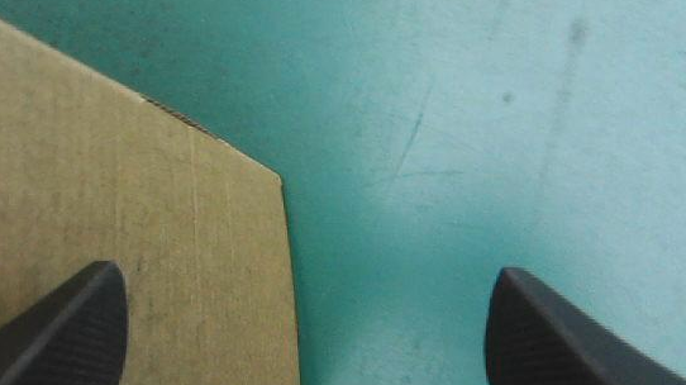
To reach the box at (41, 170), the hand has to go left.
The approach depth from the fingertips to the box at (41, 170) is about 0.7 cm.
